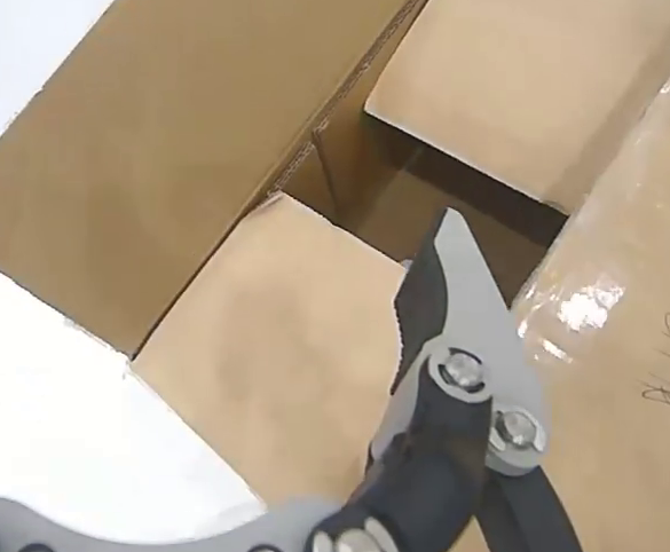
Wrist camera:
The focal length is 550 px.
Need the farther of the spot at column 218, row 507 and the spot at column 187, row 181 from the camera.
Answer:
the spot at column 218, row 507
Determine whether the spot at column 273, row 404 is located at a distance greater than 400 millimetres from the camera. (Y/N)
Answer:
N
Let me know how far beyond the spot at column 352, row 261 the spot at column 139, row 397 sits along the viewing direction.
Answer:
about 159 millimetres
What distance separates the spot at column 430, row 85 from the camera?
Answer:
about 315 millimetres
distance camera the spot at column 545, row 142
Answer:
about 302 millimetres
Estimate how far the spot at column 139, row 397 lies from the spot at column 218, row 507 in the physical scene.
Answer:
about 97 millimetres
